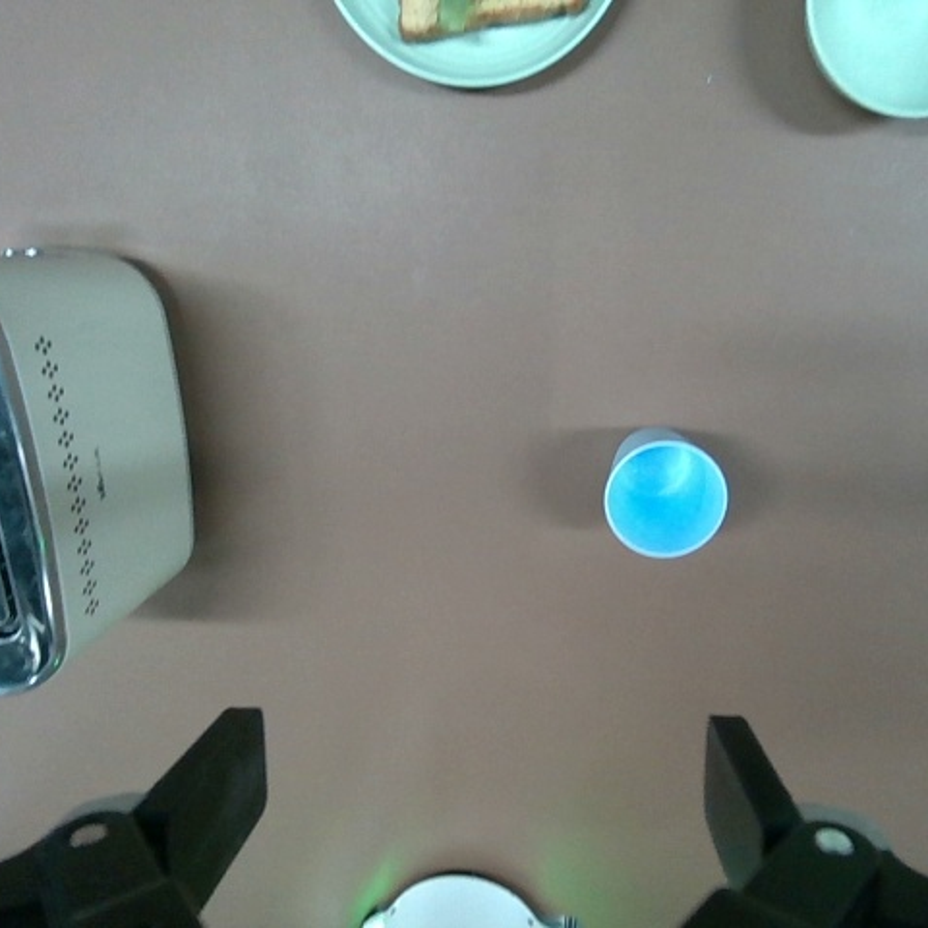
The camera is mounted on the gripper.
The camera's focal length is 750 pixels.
A curtain drawn across the picture starting from the right side would cover which first, the blue cup near (667,497) or the toaster near (49,453)? -> the blue cup
If the blue cup near (667,497) got shoved toward the toaster near (49,453), would it move to the right from the camera's view? -> no
